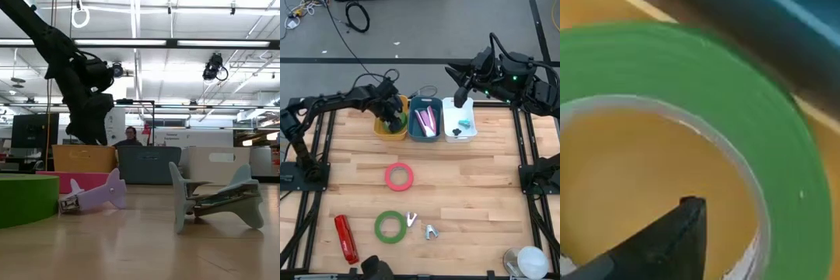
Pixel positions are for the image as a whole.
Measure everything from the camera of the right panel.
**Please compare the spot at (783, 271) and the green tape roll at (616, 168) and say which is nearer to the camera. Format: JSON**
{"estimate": "spot at (783, 271)"}

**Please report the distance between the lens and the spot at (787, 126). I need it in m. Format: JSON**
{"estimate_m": 0.118}

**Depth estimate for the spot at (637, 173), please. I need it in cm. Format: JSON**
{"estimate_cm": 17.6}

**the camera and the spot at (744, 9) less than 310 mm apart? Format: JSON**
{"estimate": true}

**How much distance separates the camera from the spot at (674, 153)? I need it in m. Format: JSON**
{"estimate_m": 0.177}

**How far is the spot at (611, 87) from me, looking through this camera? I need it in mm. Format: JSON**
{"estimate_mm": 121}

